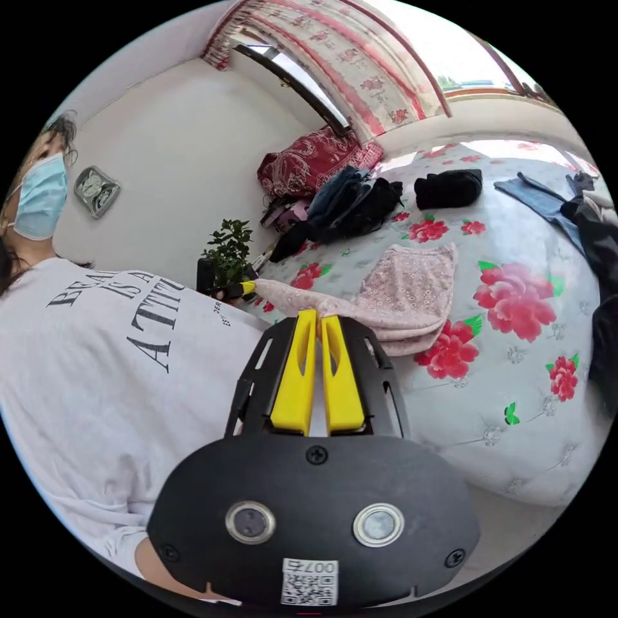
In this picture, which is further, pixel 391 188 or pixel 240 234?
pixel 240 234

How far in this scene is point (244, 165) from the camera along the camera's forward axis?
3.586 feet

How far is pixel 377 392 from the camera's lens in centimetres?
6.6

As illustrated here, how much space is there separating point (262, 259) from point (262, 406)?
1.330 meters

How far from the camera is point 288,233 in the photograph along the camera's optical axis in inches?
42.19

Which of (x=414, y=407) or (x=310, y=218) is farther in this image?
(x=310, y=218)

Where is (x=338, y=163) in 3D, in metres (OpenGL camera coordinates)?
(0.207, 1.110, -1.029)

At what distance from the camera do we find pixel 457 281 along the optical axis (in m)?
0.306

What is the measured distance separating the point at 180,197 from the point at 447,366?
1644mm

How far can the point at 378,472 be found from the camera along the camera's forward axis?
0.038 m

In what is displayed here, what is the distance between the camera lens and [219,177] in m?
1.032

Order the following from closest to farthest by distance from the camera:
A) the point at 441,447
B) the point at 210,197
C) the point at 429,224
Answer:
the point at 441,447 < the point at 429,224 < the point at 210,197

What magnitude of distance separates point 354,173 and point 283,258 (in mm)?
676

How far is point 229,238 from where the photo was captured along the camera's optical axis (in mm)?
858

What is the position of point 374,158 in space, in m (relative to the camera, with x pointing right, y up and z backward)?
(0.552, 1.343, -1.137)

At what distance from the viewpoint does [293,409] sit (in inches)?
2.48

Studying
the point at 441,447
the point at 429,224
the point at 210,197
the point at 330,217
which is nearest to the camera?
the point at 441,447

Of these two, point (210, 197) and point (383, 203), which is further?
point (210, 197)

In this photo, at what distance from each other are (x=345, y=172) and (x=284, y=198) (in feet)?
2.379

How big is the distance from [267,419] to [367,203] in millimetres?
723

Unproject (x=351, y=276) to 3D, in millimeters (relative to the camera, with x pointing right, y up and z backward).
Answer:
(128, 125, -553)

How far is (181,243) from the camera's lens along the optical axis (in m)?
1.029

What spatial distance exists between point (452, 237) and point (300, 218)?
935 mm
